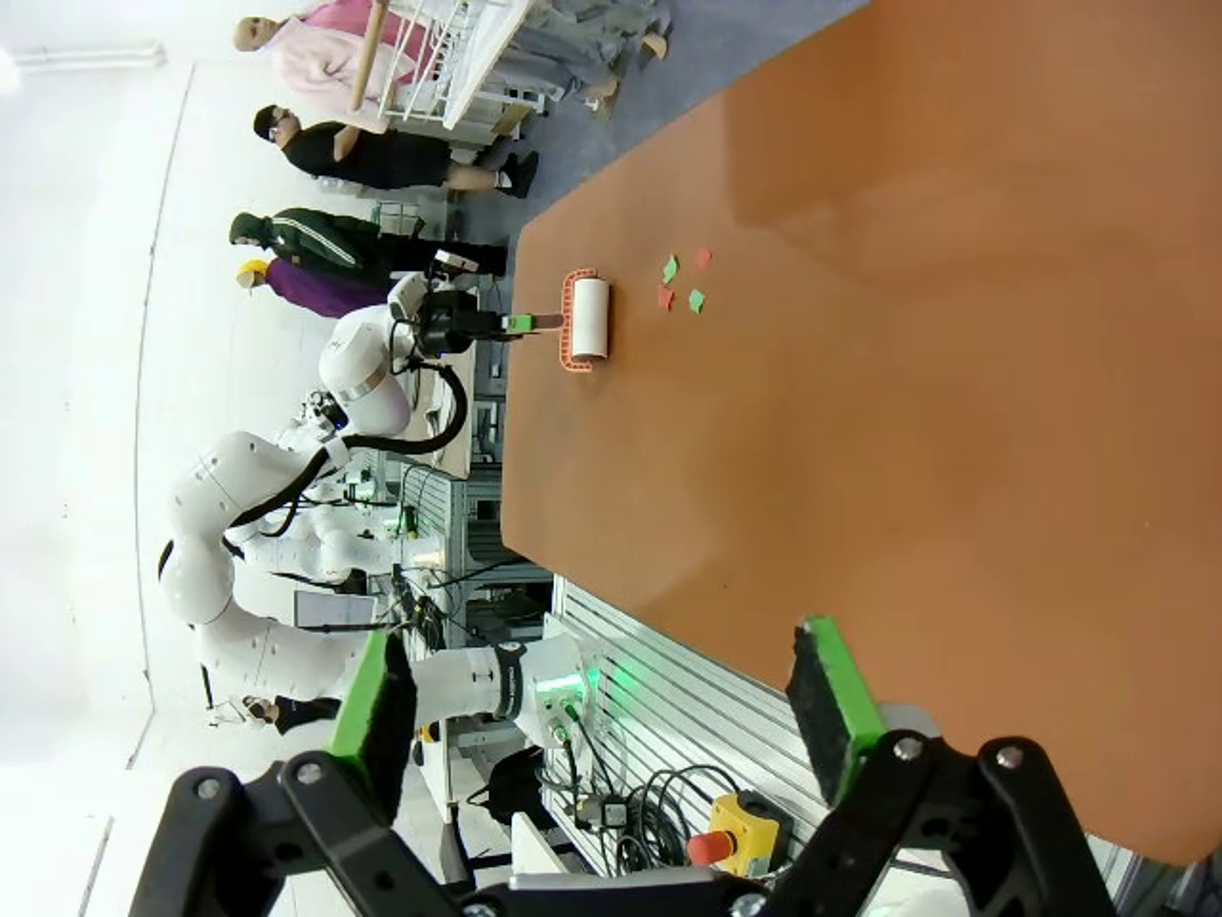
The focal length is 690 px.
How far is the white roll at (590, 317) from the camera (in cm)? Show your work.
Physical span: about 10.6 cm
Endpoints: (589, 358), (592, 278)
Span in the image = sqrt((592 - 589)^2 + (358 - 278)^2) = 80 px
Depth = focal length * physical span / span in the image = 690 * 10.6 / 80 = 91.4 cm
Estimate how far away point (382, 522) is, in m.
2.539
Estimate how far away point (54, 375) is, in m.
2.850
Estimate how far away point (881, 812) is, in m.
0.080
